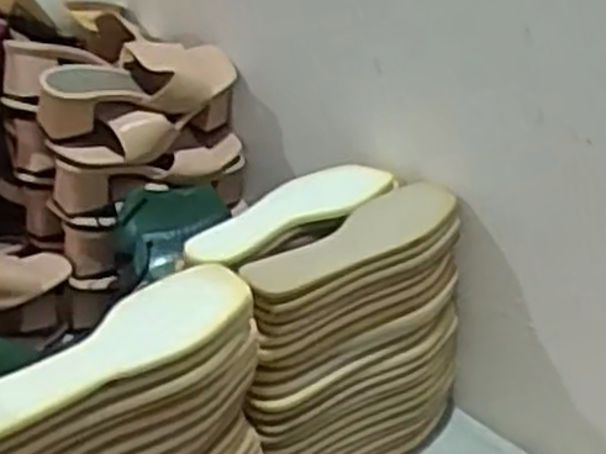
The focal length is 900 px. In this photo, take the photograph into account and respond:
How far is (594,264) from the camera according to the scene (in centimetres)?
76.4

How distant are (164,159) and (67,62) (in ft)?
0.502

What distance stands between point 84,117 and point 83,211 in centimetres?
10.6

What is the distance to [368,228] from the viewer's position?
828 millimetres

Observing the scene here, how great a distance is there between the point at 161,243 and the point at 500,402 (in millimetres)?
395

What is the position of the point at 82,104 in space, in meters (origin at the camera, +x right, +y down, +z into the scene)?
(-0.238, -0.133, 0.979)

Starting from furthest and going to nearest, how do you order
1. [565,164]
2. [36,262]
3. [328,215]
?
[36,262]
[328,215]
[565,164]

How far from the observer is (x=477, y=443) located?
90.6cm

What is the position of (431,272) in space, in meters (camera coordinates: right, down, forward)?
(0.117, 0.041, 0.818)

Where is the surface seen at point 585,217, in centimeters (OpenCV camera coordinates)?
(24.3, -0.8, 76.6)

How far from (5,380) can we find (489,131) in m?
0.498

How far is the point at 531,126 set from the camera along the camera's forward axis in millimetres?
802

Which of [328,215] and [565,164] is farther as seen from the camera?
[328,215]

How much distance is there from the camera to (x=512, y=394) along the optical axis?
89.5cm

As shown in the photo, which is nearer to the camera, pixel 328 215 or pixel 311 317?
pixel 311 317

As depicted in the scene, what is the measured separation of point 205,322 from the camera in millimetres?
647

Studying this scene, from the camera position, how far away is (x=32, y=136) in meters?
1.063

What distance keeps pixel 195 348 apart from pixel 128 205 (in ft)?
1.325

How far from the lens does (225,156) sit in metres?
1.117

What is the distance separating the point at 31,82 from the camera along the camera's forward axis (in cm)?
103.8

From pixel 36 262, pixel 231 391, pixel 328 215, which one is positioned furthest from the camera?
pixel 36 262

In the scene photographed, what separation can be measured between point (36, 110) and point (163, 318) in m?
0.440

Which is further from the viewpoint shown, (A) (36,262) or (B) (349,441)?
(A) (36,262)
